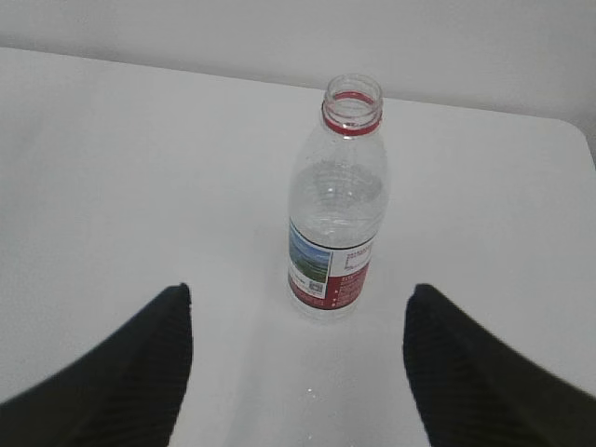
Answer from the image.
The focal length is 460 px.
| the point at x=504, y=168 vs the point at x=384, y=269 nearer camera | The point at x=384, y=269 |
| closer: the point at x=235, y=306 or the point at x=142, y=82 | The point at x=235, y=306 |
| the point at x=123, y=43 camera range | 61 cm |
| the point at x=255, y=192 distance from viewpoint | 48 cm |
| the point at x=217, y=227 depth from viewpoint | 46 cm |
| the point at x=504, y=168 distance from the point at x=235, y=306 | 34 cm |
